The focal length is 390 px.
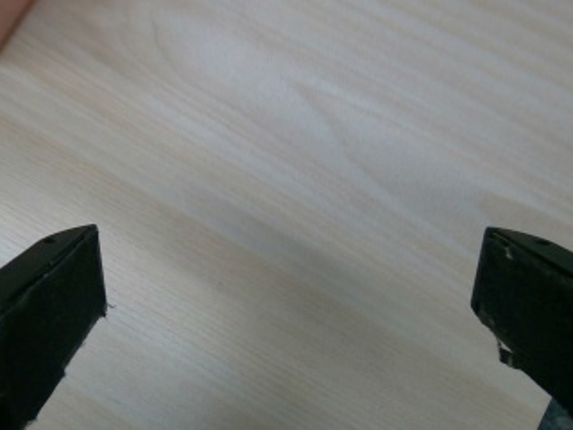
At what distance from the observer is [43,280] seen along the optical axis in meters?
0.06

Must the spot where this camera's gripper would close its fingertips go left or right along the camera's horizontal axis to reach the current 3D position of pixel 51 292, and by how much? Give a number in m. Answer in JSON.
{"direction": "left", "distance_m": 0.041}

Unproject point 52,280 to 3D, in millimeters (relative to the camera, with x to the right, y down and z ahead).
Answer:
(-42, 12, 67)

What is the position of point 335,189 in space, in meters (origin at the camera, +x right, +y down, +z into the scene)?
(0.019, -0.010, 0.158)

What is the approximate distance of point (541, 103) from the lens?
16.7cm

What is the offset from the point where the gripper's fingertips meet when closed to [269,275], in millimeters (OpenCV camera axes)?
(-6, 17, 40)

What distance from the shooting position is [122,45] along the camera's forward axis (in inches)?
6.23

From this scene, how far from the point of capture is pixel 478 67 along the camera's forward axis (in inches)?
6.57

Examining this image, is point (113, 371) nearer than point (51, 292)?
No

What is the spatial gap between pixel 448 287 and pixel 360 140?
0.07m

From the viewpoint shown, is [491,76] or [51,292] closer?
[51,292]

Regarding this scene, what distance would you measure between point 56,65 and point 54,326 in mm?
134

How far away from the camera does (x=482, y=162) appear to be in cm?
16.3

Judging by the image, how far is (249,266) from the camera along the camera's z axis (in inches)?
6.02

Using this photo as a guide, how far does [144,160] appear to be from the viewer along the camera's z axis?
0.505ft

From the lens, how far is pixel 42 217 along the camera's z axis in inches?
5.87

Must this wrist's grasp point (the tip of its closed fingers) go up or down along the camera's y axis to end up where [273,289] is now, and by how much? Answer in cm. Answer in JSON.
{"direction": "down", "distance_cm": 2.3}

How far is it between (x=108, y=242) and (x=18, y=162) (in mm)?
51

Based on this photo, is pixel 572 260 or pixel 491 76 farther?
pixel 491 76

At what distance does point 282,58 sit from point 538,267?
12.4 cm

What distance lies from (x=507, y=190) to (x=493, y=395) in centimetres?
7.9

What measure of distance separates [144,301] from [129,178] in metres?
0.05

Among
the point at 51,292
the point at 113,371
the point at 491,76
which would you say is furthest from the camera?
the point at 491,76

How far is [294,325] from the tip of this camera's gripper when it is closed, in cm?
5.4

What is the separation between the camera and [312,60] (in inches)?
6.40

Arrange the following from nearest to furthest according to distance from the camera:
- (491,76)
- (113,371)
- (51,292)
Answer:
(51,292)
(113,371)
(491,76)

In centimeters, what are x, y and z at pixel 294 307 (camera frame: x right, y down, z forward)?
(0.3, 3.6, 15.2)
